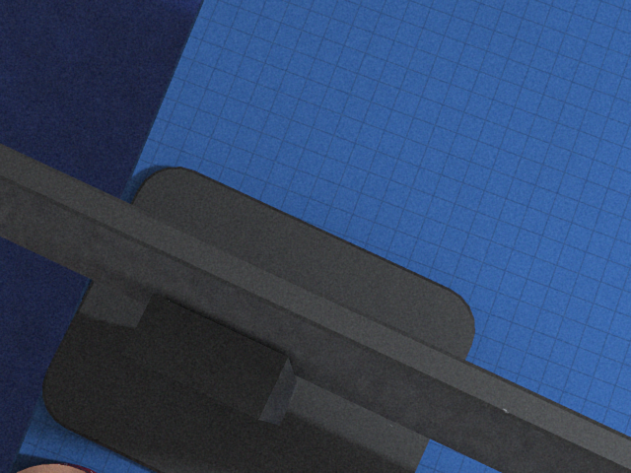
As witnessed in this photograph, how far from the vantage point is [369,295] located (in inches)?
28.29

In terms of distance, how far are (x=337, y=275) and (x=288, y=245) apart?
0.112 feet

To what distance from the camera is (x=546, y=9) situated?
75.8 cm

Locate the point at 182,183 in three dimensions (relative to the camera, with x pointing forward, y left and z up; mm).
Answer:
(729, 80, 32)

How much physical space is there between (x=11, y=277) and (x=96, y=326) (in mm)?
901

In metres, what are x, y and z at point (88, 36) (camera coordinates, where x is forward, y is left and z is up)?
(1.628, 0.305, 0.268)

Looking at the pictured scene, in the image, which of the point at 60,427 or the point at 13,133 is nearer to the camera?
the point at 60,427

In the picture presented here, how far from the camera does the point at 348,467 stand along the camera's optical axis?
0.702m

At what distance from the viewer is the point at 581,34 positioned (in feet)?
2.477

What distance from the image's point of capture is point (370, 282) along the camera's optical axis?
72.0cm

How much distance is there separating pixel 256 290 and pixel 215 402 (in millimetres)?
431

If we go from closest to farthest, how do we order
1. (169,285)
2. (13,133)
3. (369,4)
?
(169,285), (369,4), (13,133)

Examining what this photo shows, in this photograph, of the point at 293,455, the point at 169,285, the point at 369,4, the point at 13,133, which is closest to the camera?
the point at 169,285

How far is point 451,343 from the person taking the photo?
2.342 ft

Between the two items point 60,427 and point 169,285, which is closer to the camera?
point 169,285

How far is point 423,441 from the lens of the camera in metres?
0.705

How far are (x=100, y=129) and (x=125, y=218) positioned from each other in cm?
134.6

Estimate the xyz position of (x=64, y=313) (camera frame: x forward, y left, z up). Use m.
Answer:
(1.568, 0.324, -0.100)

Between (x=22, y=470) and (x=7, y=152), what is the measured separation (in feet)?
1.398

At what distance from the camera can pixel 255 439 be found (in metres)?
0.705

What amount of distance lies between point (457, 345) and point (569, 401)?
7.5 cm

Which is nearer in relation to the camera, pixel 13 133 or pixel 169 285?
pixel 169 285

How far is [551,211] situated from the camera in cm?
73.7
